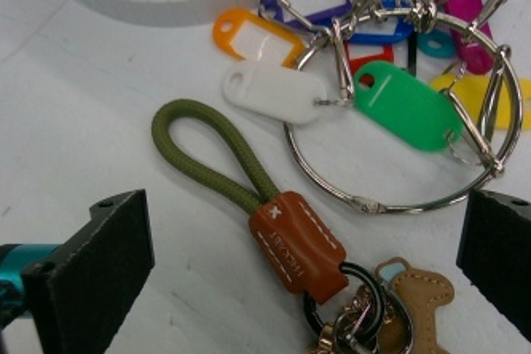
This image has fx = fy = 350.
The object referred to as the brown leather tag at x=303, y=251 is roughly 3.8 cm long.
